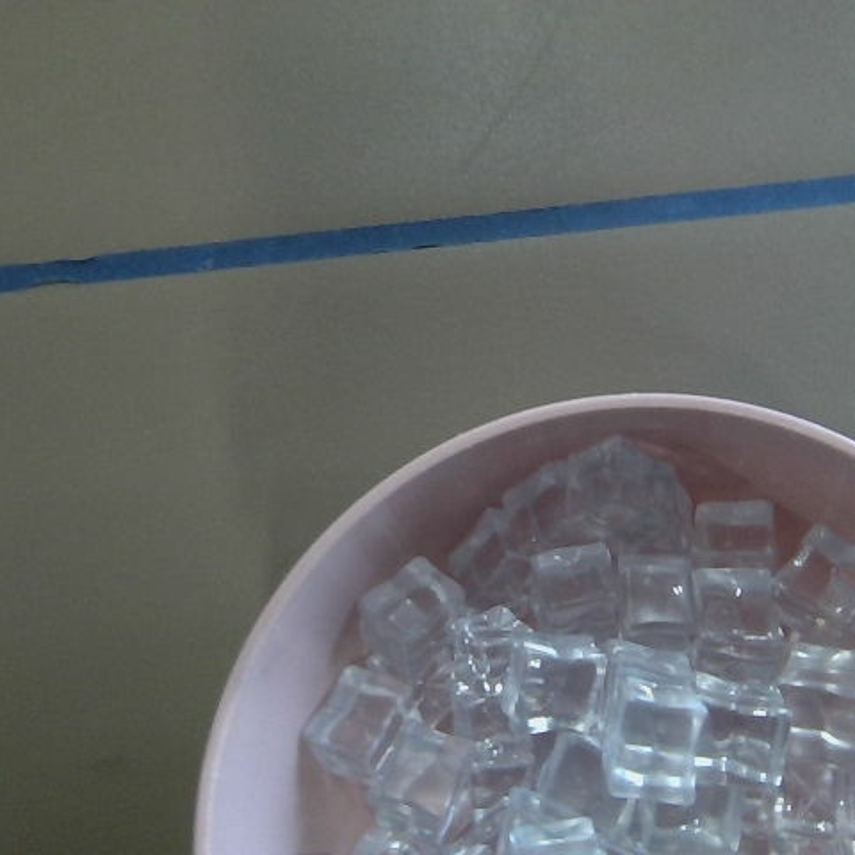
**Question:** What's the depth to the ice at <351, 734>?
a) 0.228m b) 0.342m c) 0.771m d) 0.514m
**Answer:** a)

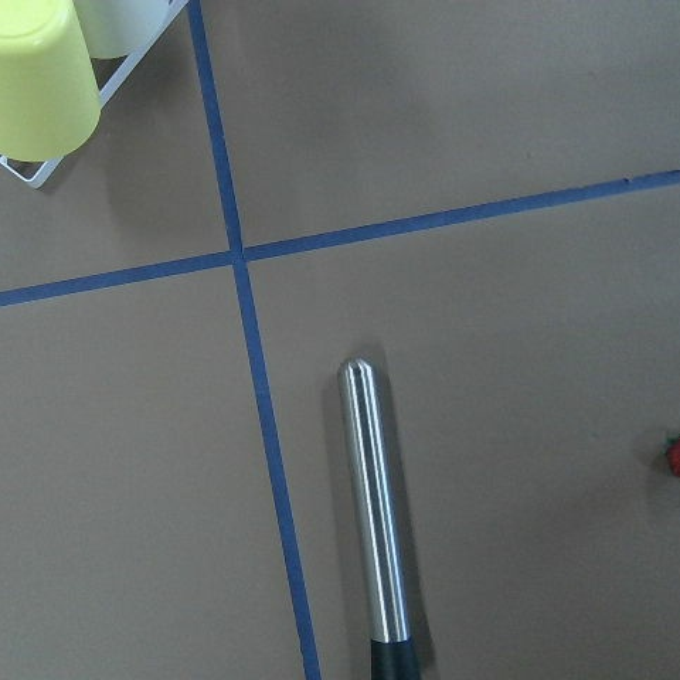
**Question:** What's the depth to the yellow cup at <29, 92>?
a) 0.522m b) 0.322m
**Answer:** b)

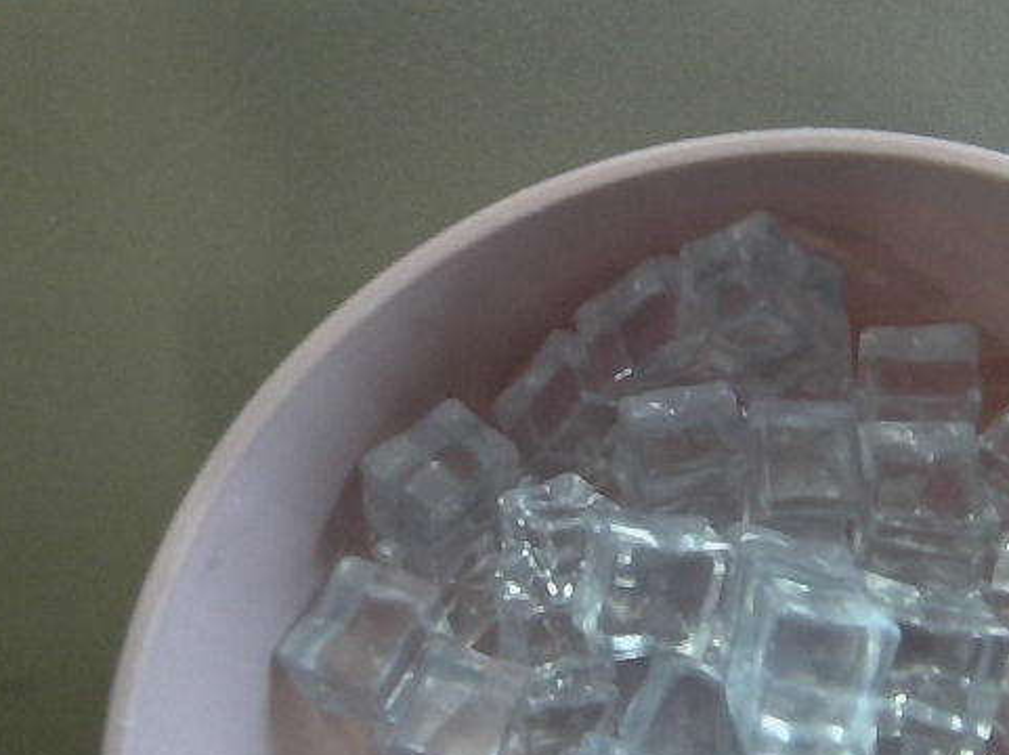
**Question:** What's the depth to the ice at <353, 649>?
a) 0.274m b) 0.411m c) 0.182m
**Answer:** c)

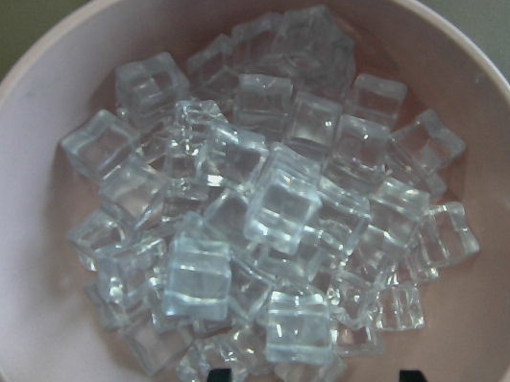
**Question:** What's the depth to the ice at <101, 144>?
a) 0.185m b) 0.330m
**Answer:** a)

